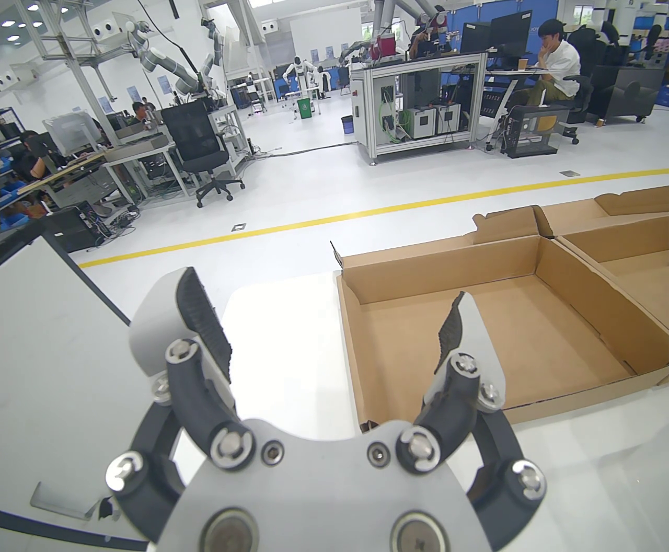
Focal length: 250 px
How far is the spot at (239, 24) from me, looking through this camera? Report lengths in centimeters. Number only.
444.1
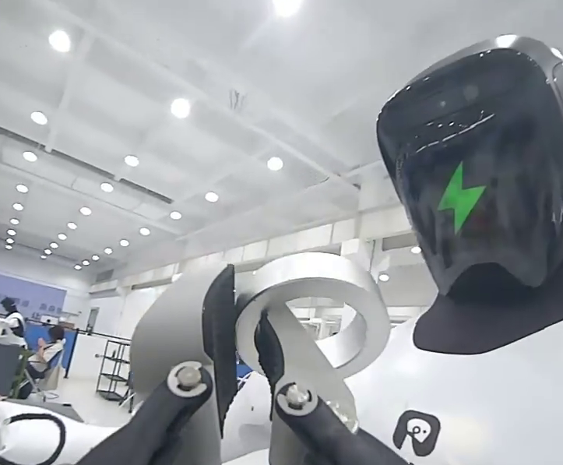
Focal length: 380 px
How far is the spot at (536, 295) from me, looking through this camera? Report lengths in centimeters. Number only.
34.1
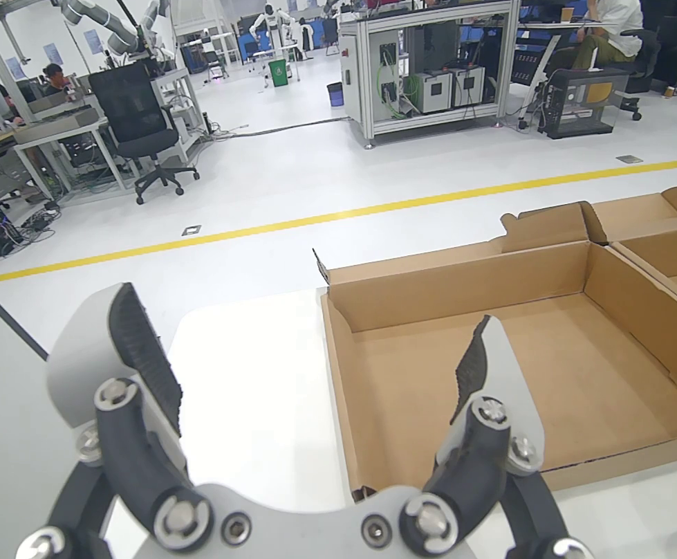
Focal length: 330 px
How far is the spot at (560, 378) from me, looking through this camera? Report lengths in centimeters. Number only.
33.0
